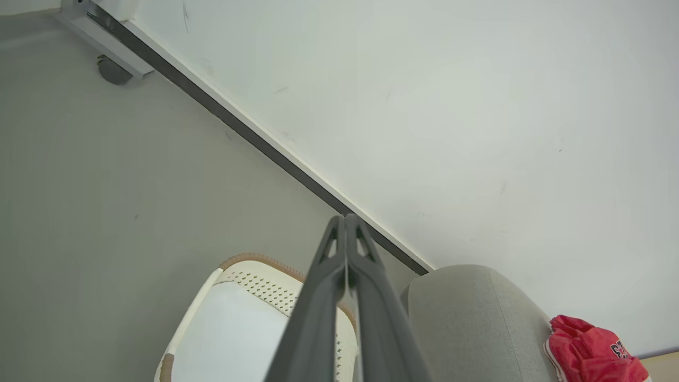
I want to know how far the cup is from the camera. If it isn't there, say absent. absent
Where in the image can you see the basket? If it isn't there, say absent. 260,284
